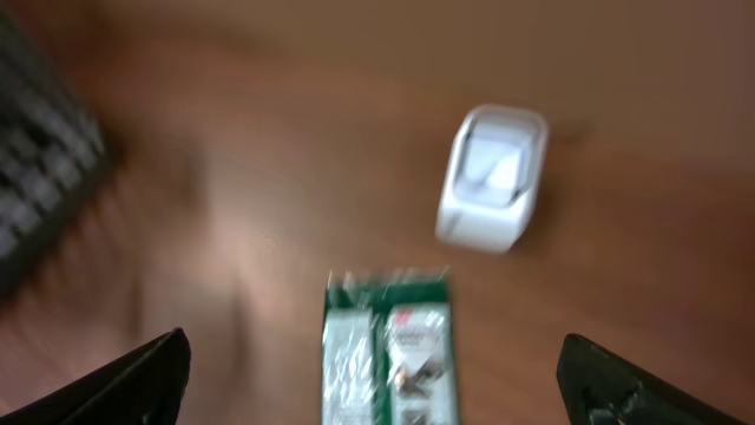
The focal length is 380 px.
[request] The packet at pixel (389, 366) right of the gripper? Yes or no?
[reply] yes
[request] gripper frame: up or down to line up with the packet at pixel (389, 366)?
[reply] down
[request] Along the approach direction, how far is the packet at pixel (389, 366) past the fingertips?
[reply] about 21.5 centimetres
